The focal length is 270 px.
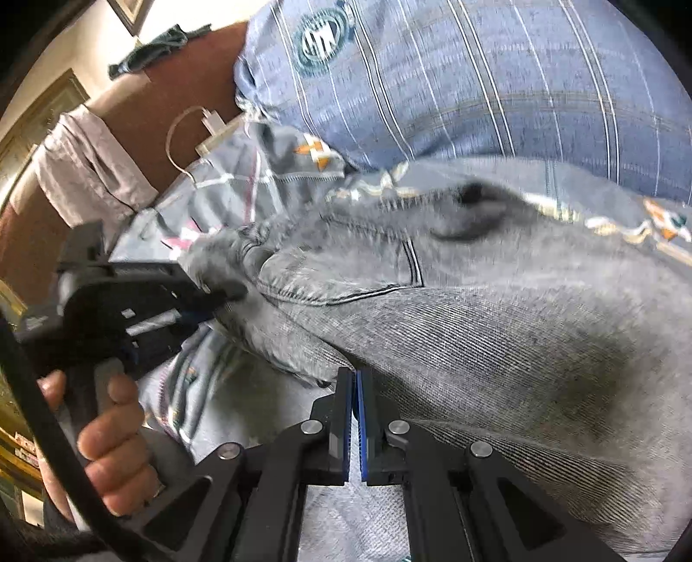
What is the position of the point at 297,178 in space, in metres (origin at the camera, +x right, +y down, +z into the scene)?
(-0.088, -0.204, 0.394)

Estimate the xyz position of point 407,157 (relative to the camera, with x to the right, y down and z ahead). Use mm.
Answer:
(87, -229, 364)

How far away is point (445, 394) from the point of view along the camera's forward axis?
4.87 inches

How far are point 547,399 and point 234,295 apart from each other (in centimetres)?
21.7

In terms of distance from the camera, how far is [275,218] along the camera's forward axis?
0.30 meters

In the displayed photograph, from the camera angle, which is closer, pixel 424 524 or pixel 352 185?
pixel 424 524

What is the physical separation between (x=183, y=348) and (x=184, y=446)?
0.11 meters

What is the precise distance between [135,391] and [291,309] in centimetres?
12.2

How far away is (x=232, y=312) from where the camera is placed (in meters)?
0.19

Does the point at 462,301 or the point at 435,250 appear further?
the point at 435,250

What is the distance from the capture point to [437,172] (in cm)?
30.4

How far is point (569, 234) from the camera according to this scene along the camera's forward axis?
0.485 ft

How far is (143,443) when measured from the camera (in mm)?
110

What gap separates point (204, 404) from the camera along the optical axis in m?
0.22

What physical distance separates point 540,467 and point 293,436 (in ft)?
0.32

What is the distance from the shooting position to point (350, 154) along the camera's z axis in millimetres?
414

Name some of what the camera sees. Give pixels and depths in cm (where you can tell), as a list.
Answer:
- patterned bed sheet (225, 182): 37.1 cm
- blue striped pillow (476, 87)
- brown headboard (143, 121)
- grey denim pants (498, 329): 12.6 cm

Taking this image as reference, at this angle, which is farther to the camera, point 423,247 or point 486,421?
point 423,247
